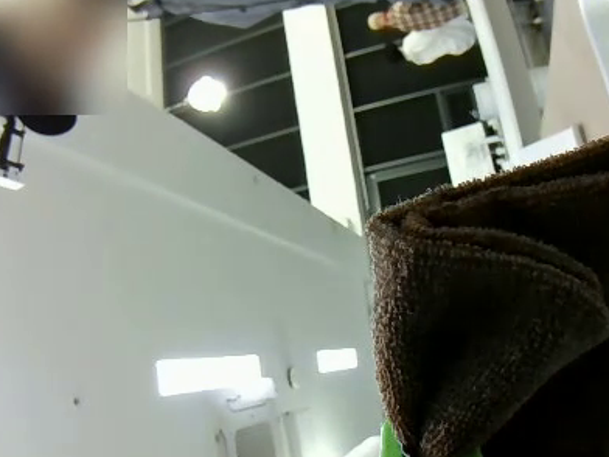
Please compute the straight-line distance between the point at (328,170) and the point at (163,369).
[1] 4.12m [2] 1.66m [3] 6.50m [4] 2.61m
[1]

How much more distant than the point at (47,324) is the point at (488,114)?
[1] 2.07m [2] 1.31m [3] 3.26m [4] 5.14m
[3]

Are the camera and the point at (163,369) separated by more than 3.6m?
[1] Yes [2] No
[2]

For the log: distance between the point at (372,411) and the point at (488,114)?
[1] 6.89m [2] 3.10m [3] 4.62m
[2]

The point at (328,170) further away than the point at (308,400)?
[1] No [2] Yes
[2]

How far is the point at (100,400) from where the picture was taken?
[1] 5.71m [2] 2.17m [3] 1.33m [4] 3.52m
[2]

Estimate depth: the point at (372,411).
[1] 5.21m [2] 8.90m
[1]

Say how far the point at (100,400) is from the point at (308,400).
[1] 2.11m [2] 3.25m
[1]

